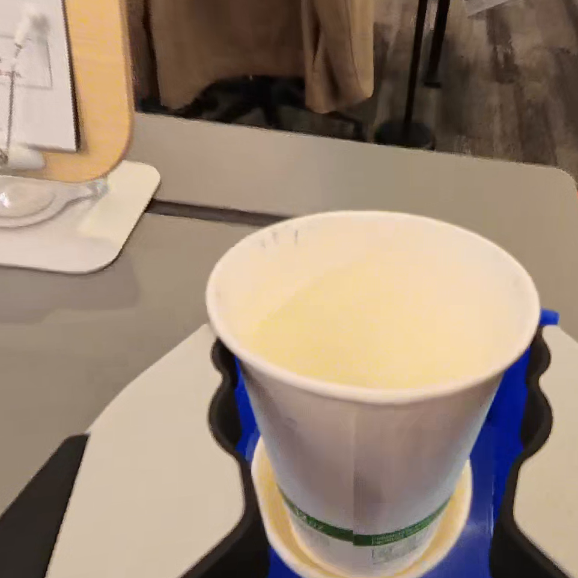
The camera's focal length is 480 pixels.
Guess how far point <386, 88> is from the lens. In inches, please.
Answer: 88.7
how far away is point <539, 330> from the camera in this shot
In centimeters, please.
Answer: 10.8
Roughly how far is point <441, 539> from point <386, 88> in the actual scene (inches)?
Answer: 92.3
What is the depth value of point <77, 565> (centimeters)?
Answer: 6.7
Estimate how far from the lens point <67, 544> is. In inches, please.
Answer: 2.8
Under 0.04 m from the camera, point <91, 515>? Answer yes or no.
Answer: No
